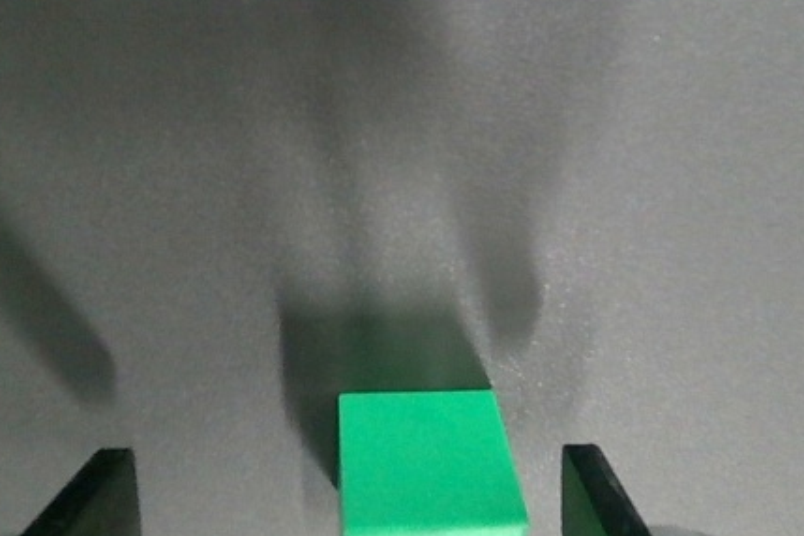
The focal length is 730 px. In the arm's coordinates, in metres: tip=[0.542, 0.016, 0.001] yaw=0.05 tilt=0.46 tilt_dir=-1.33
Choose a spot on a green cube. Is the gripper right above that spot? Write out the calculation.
Green cube: pixel (428, 531)
Where the gripper would land: (351, 494)
Offset right in the image ≈ 0.014 m
Offset up in the image ≈ 0.019 m (as if seen from straight overhead; perspective puts the point's pixel below the landing spot)
Image right, in the arm's axes = (cos(yaw), sin(yaw)) = (cos(0.05), sin(0.05)) = (0.999, 0.050)
Image up, in the arm's axes = (-sin(yaw), cos(yaw)) = (-0.050, 0.999)
Move = offset right × image right + offset up × image up = 0.014 × (0.999, 0.050) + 0.019 × (-0.050, 0.999) = (0.013, 0.020) m
Target = tip + move = (0.542, 0.016) + (0.013, 0.020) = (0.555, 0.036) m
Length of the move = √(0.013² + 0.020²) = 0.024 m
Lined up (within 0.02 m)? 0.024 ≥ 0.02, so no
